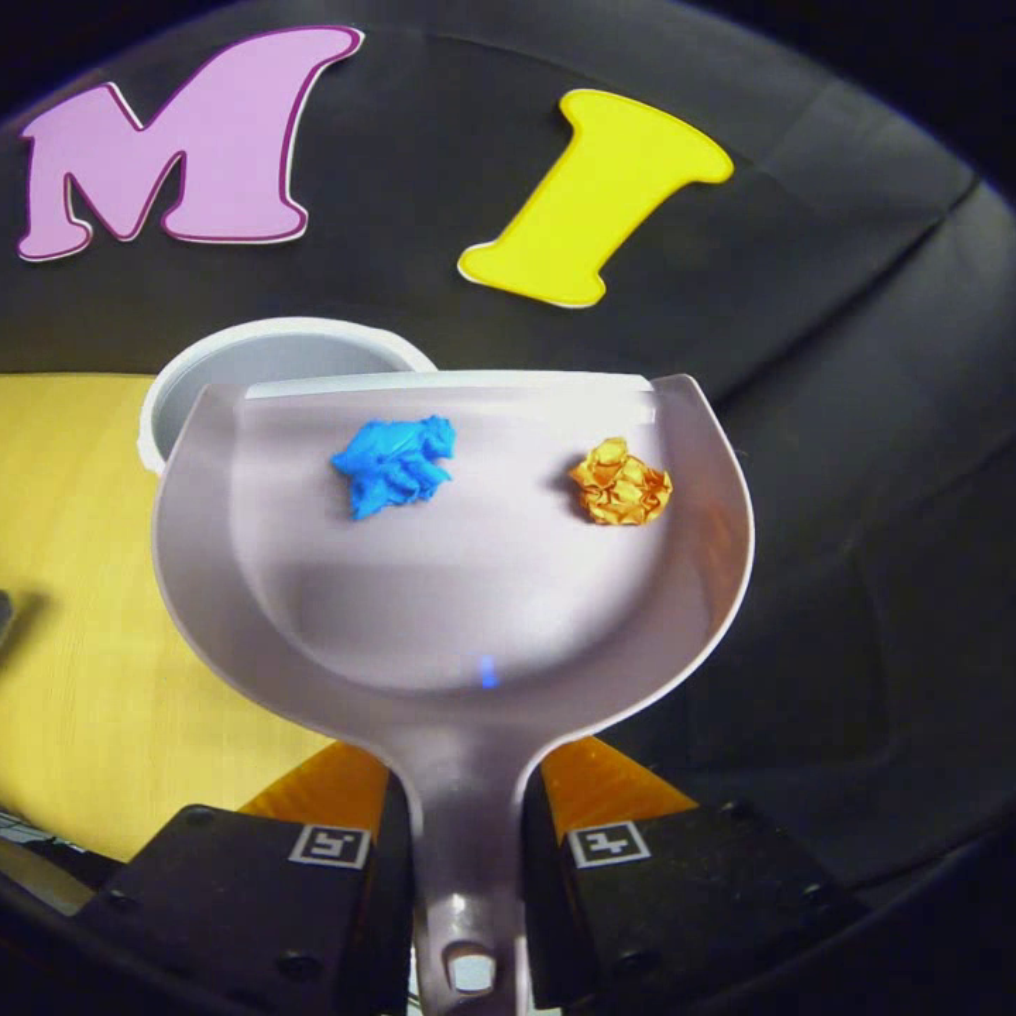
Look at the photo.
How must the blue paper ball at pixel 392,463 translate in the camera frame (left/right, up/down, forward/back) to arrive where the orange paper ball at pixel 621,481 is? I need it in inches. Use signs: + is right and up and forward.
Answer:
(3.6, -0.3, -0.2)
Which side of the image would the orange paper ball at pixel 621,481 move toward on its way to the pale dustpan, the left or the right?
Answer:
left
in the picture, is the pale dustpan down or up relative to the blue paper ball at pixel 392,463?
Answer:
down
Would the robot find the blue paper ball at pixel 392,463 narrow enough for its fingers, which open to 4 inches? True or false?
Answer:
True
